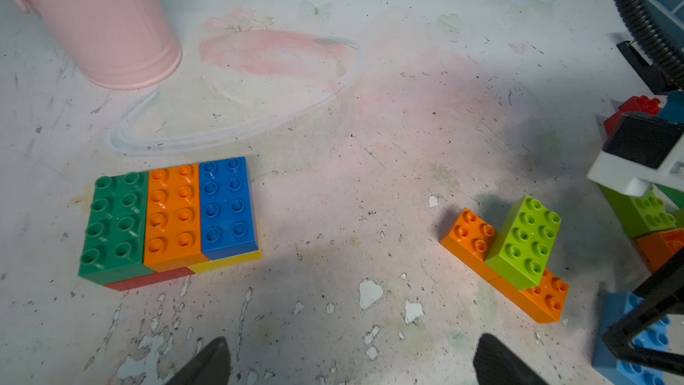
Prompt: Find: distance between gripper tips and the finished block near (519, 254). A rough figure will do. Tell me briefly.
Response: Around 6 inches to the finished block near (519, 254).

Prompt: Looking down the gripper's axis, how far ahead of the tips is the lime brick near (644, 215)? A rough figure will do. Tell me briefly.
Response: Still 6 inches.

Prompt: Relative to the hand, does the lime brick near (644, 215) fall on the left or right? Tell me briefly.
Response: From what I can see, right.

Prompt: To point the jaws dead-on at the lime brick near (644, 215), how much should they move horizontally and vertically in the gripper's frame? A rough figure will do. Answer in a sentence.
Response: It's 11 inches right and 2 inches down.

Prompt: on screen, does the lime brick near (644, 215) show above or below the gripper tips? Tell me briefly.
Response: The lime brick near (644, 215) appears above the gripper tips in the image.

